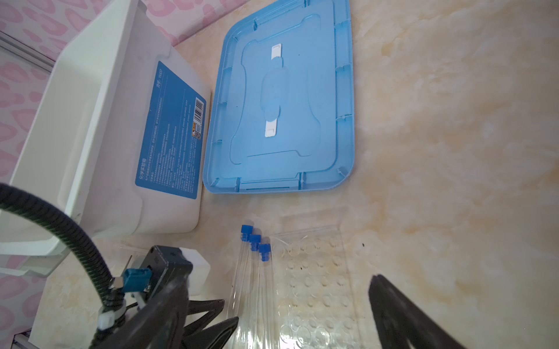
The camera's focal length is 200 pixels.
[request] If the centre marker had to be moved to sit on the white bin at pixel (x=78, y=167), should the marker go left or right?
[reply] Left.
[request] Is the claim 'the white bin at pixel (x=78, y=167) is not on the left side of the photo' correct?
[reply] No.
